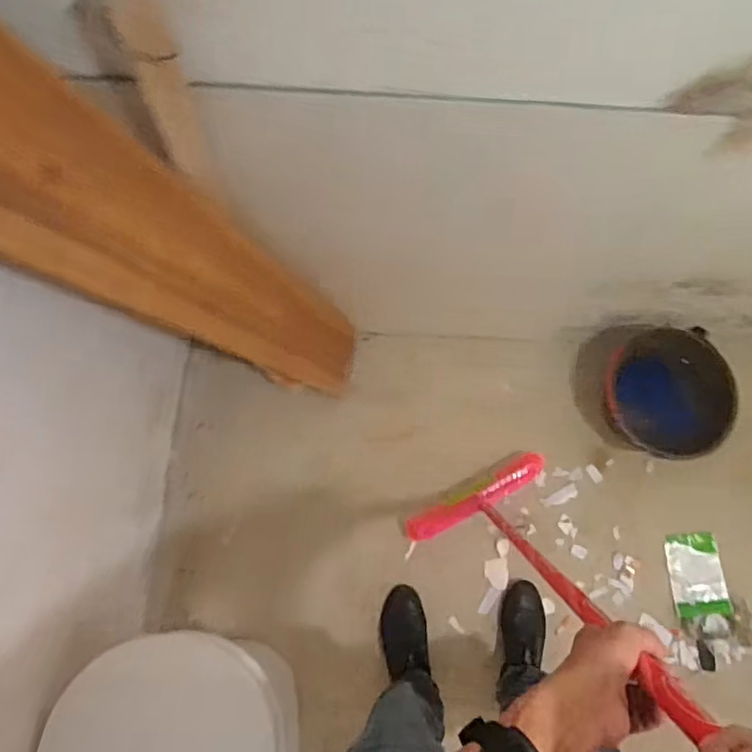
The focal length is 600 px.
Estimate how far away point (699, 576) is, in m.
1.354
